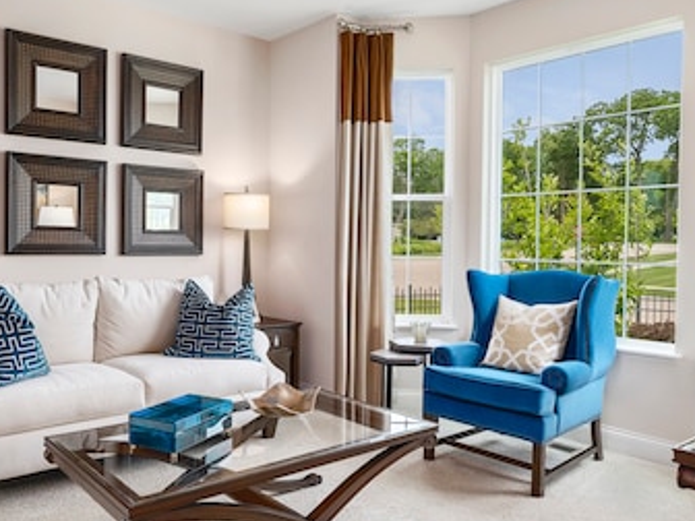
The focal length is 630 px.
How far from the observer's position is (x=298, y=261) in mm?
4564

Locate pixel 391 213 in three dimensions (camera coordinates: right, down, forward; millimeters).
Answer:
(307, -337, 4522)

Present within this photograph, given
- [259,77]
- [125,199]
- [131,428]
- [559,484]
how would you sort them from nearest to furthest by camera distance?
1. [131,428]
2. [559,484]
3. [125,199]
4. [259,77]

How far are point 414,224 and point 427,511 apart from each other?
7.26 feet

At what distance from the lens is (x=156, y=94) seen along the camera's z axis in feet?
13.7

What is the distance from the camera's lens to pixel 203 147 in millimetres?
4435

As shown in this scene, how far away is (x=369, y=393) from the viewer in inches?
170

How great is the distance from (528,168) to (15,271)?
328cm

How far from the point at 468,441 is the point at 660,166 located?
1.91m

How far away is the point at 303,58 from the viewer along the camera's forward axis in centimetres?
454

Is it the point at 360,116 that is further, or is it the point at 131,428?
the point at 360,116

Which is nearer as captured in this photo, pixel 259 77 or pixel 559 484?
pixel 559 484

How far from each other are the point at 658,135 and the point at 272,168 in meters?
2.59

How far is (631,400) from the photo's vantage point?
3.68 m

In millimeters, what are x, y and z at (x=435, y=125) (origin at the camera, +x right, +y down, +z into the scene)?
(612, -967, 4497)

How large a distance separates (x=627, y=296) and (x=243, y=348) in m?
2.28

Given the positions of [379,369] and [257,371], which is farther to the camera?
[379,369]

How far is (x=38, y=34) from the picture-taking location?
360cm

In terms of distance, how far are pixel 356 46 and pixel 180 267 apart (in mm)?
1959

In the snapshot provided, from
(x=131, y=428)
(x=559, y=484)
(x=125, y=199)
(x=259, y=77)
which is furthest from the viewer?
(x=259, y=77)

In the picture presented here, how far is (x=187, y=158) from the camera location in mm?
4358

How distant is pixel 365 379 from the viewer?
14.1 feet

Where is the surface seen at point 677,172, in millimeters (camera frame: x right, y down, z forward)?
(1791, -484, 3558)
